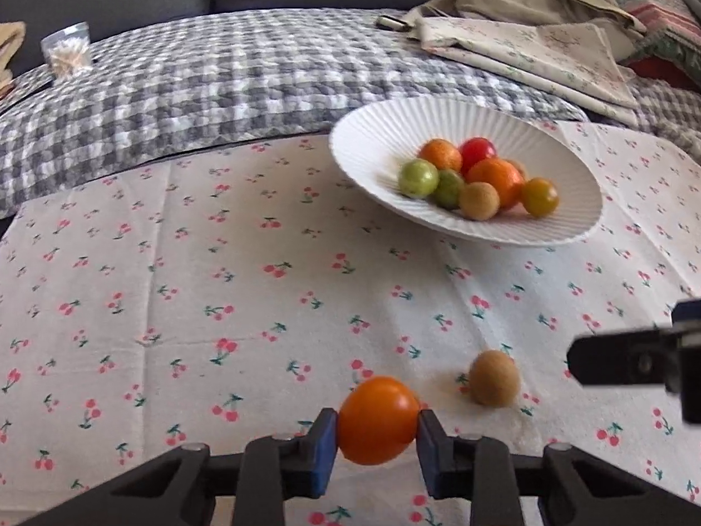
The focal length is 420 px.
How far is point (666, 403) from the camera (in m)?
0.21
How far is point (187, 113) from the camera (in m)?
0.33
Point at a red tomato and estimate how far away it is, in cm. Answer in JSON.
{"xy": [477, 148], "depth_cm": 30.7}
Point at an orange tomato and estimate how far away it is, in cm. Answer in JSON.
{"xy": [378, 417], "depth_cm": 14.6}
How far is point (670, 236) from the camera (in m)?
0.32
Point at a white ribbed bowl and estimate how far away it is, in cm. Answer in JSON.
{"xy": [378, 136], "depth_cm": 32.0}
